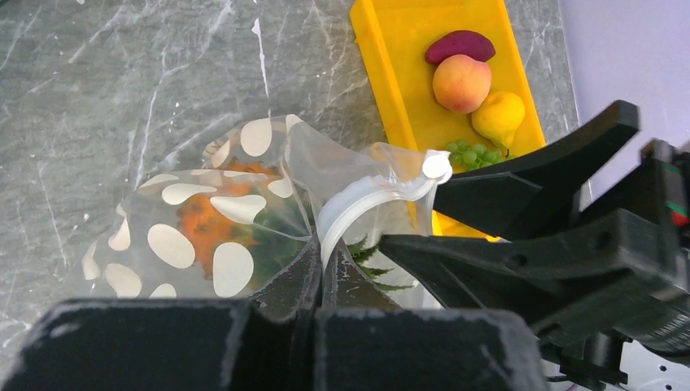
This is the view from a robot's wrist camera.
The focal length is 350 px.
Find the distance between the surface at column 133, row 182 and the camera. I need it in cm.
35.7
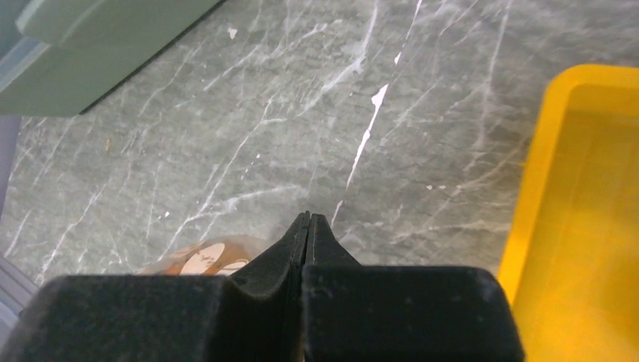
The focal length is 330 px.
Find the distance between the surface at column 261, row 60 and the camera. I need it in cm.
33.7
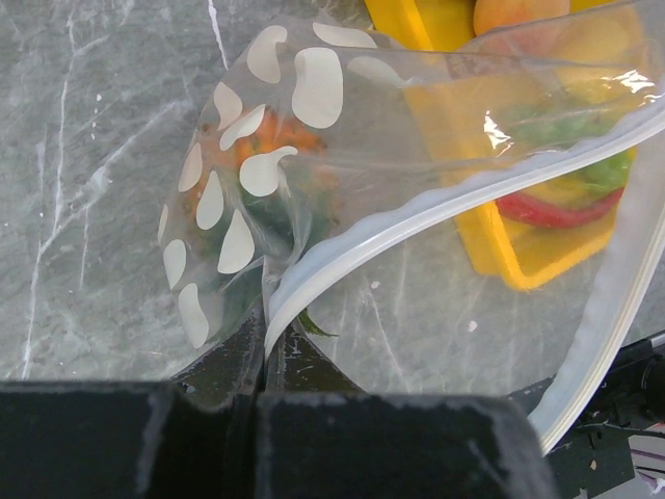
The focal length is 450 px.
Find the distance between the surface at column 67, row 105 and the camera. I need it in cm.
30.9
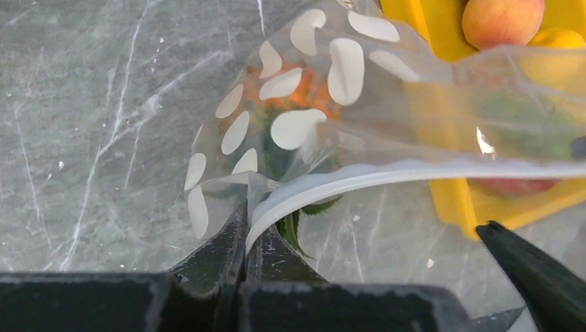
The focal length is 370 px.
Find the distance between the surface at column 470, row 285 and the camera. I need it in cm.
44.1
